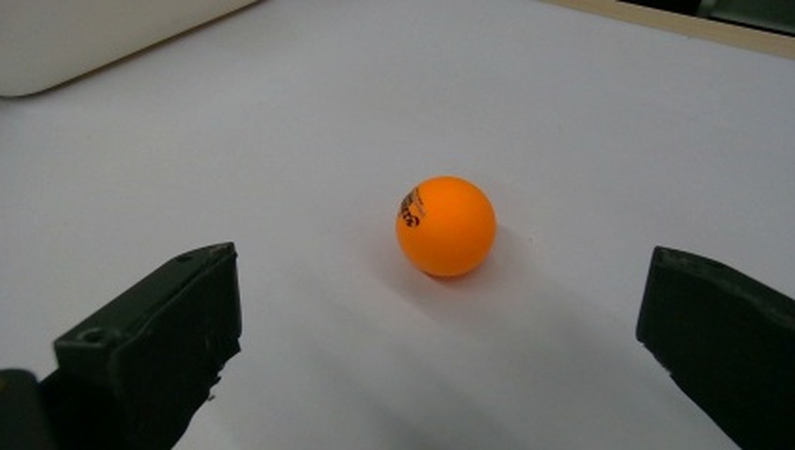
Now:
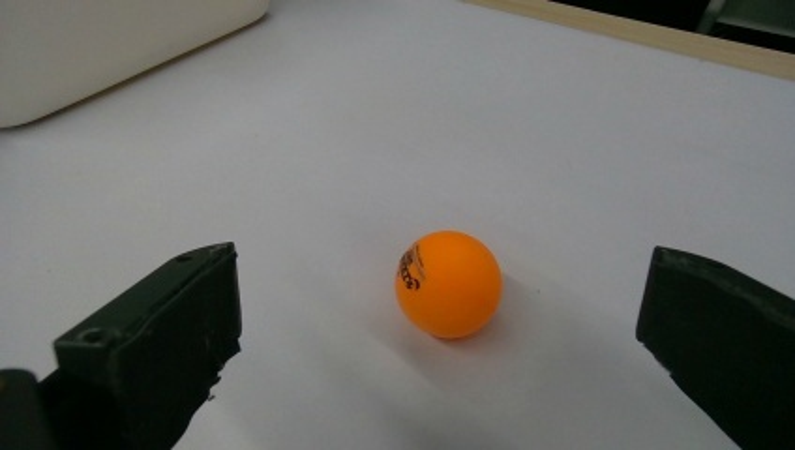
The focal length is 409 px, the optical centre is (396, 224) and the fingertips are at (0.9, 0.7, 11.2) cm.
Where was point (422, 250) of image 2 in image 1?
[422, 191]
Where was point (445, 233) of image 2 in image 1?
[444, 178]
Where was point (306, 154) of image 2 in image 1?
[309, 121]
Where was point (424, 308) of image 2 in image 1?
[423, 244]
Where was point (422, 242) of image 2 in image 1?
[422, 186]
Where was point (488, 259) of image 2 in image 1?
[484, 203]
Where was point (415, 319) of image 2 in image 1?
[413, 255]
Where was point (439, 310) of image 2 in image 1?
[437, 245]
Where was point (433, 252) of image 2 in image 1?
[433, 194]
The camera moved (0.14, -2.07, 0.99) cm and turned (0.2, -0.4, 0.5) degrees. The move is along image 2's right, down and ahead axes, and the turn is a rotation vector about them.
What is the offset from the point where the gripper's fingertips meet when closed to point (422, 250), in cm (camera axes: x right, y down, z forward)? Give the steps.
Same point in image 1: (422, 191)
Lens distortion: small
Corrected for the turn = (422, 191) rotated by (-0.2, 0.4, -0.5) degrees = (425, 192)
Parallax in y = 192 - 250 = -58 px
Pixels from centre = 192 - 224 = -32 px
Depth = (focal length · move down - pixels from centre · move ahead) / parallax = (409 · (-2.07) - (-32) · 0.99) / (-58) = (-846.63 - (-31.68)) / (-58) = -814.95 / (-58) = 14.1 cm
Right of the camera = (x - centre x) · depth / focal length = (422 - 396) · 14.1 / 409 = 0.9 cm
Down from the camera = (y - centre y) · depth / focal length = (250 - 224) · 14.1 / 409 = 0.9 cm
Offset = (right, down, depth) - fingertips = (0.9, 0.9, 14.1) - (0.9, 0.7, 11.2) = (0.0, 0.2, 2.9) cm
If I closed now, would that point be between the fingertips? no
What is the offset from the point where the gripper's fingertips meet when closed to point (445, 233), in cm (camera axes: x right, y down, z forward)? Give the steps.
Same point in image 1: (444, 178)
Lens distortion: small
Corrected for the turn = (444, 178) rotated by (-0.2, 0.4, -0.5) degrees = (446, 179)
Parallax in y = 179 - 233 = -54 px
Pixels from centre = 179 - 224 = -45 px
Depth = (focal length · move down - pixels from centre · move ahead) / parallax = (409 · (-2.07) - (-45) · 0.99) / (-54) = (-846.63 - (-44.55)) / (-54) = -802.08 / (-54) = 14.9 cm
Right of the camera = (x - centre x) · depth / focal length = (445 - 396) · 14.9 / 409 = 1.8 cm
Down from the camera = (y - centre y) · depth / focal length = (233 - 224) · 14.9 / 409 = 0.3 cm
Offset = (right, down, depth) - fingertips = (1.8, 0.3, 14.9) - (0.9, 0.7, 11.2) = (0.9, -0.4, 3.7) cm
If I closed now, would that point be between the fingertips? no
